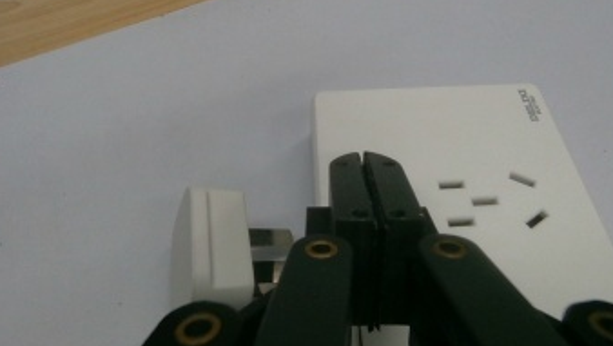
I want the depth gap: how far behind the point at (73, 317) is the point at (327, 46)? Report lengths in centimeters. Digits only.

6.2

How far away does the white plug at (211, 245) sit from the point where this was shot? Report lengths in centimeters. Digits only.

10.6

I'd like to know which is nearer the camera: the point at (358, 176) or the point at (291, 31).

point at (358, 176)

From this vantage point, how far off is the point at (93, 64)? Report lengths in centimeters. Digits only.

19.0

What's the z-distance of the point at (414, 330) from the camera? Report lengths in centimeters. Digits only.

7.6

